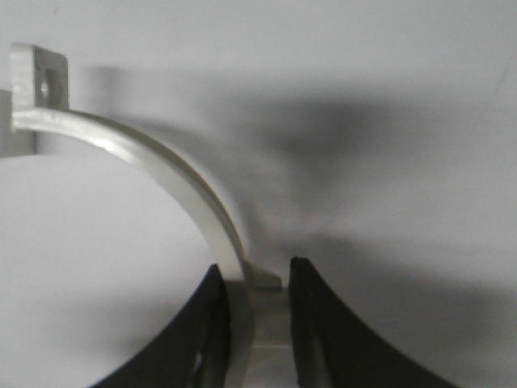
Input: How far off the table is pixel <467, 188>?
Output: Approximately 0.0 cm.
